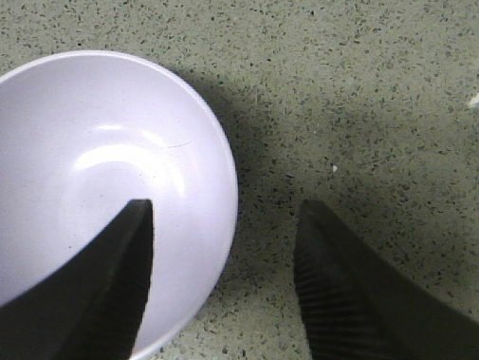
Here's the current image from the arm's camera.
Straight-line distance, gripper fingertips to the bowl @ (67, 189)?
14.9 cm.
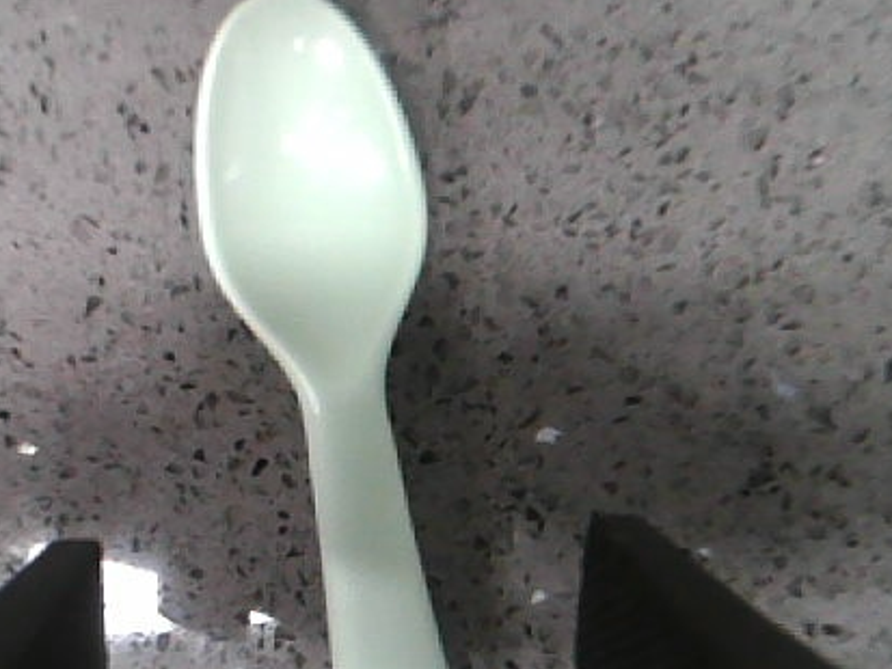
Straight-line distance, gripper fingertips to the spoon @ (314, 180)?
6.3 cm.
